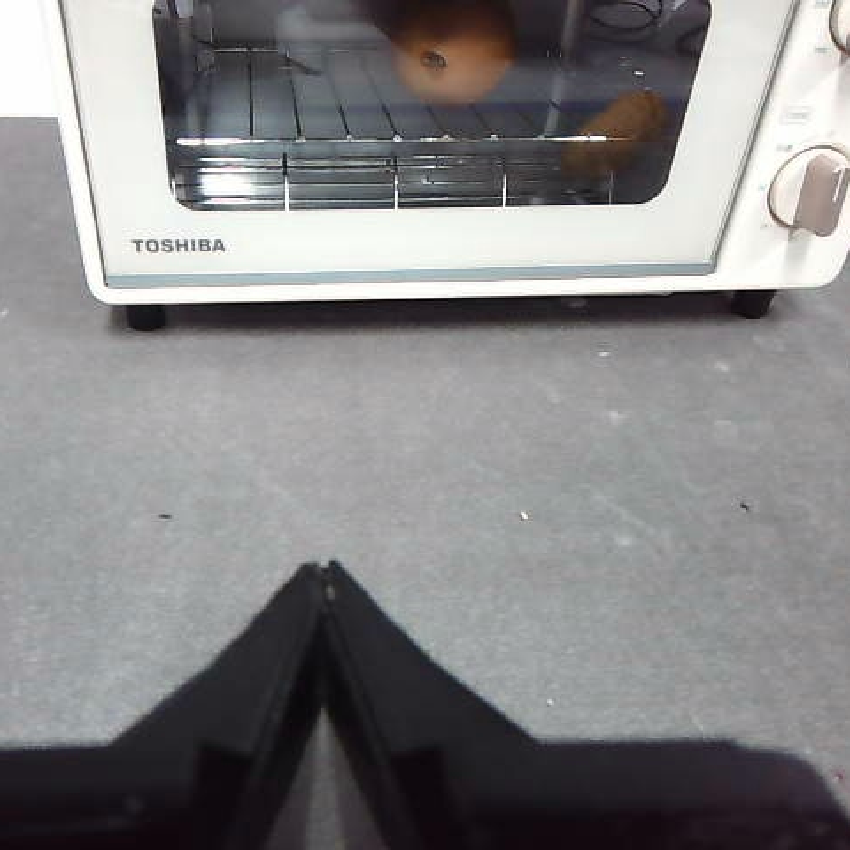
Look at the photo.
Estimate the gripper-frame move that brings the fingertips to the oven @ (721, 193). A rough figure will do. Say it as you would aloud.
eighteen centimetres to the right, four centimetres up, twenty-eight centimetres forward

